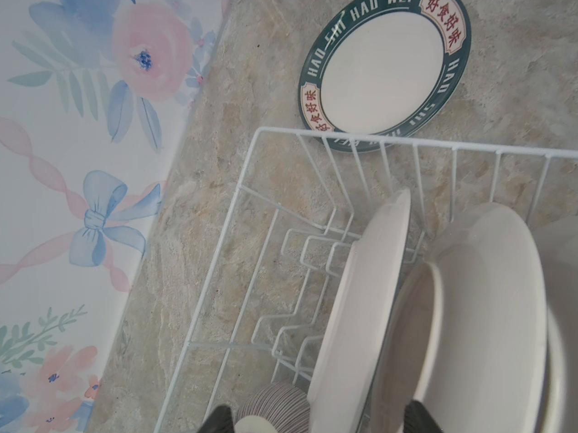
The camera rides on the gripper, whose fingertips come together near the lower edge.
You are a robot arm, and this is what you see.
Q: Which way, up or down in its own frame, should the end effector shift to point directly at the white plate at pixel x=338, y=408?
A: Move down.
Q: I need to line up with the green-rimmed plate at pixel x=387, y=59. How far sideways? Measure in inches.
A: Best guess: 3.8 inches to the right.
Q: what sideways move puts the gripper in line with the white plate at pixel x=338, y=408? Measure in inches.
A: 0.5 inches to the right or so.
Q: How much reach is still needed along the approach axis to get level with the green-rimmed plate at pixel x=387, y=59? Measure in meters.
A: About 0.362 meters.
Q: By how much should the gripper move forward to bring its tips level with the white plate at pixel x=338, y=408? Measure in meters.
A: About 0.036 meters, forward only.
